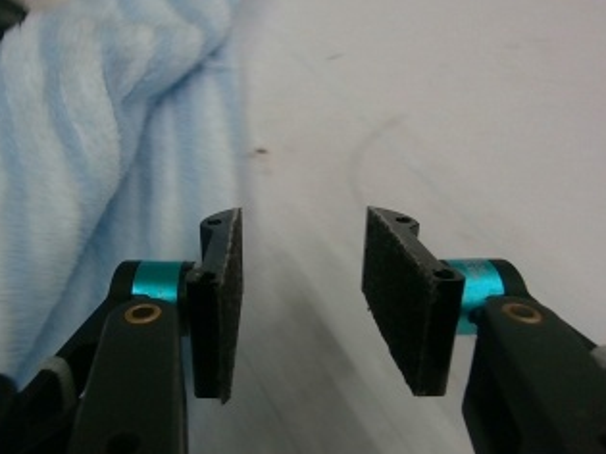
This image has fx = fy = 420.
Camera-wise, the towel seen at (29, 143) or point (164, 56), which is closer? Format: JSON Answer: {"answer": "towel seen at (29, 143)"}
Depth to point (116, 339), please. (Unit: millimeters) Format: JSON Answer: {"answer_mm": 60}
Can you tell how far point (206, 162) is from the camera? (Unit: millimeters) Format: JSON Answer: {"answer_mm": 138}
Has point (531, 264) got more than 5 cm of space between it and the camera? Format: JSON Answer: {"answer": true}
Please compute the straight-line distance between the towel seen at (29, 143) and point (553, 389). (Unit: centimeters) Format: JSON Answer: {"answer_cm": 14.0}
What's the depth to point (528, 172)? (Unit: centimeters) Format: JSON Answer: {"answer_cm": 14.2}
